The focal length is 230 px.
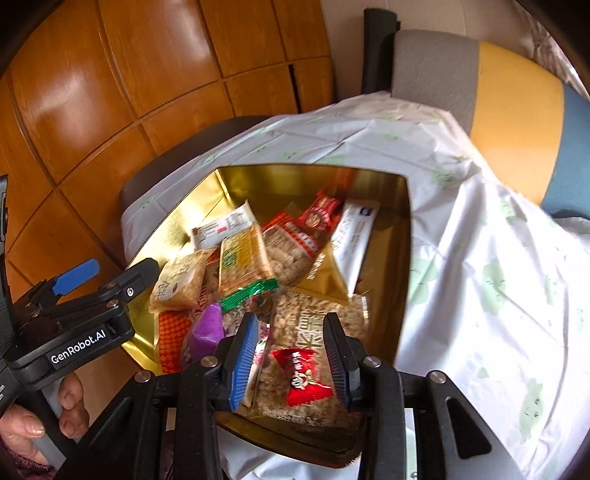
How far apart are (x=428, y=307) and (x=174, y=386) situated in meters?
0.200

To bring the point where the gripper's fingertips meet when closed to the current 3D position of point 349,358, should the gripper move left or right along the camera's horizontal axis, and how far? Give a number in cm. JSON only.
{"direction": "right", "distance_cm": 2.1}

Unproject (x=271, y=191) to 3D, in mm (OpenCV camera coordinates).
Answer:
(-26, -95, 312)

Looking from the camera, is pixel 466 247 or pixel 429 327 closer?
pixel 429 327

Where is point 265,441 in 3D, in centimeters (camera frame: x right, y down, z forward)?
(-1.5, 10.9, 10.2)

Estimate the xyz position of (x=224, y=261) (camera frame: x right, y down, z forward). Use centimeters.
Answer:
(-6.4, 0.4, 21.3)

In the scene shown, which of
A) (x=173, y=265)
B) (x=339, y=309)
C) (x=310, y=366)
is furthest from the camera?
(x=173, y=265)

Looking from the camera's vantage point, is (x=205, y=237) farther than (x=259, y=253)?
Yes

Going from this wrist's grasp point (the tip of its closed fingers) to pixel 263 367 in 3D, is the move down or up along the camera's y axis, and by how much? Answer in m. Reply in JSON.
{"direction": "down", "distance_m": 0.040}

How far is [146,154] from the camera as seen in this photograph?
2.117 ft

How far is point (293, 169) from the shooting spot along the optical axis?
0.274 m

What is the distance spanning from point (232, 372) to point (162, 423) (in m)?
0.032

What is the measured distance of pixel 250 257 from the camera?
198 mm

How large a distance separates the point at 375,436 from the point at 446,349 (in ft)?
0.490

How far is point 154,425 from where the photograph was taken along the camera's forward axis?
0.045 meters

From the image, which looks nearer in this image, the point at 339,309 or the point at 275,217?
the point at 339,309

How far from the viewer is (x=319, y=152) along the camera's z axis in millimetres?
382

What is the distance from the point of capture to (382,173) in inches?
8.93

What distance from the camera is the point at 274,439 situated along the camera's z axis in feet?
0.373

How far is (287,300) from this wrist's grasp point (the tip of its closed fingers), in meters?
0.041

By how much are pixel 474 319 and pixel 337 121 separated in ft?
1.637

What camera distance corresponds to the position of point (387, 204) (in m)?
0.250

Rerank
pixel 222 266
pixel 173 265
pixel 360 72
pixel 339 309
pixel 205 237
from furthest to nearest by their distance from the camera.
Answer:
pixel 360 72
pixel 205 237
pixel 173 265
pixel 222 266
pixel 339 309

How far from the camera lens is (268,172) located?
0.290 metres

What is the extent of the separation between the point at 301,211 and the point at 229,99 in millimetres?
824

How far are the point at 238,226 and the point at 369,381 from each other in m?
0.229

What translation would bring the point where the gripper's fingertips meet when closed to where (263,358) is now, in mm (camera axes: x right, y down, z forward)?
(-20, 35, 19)
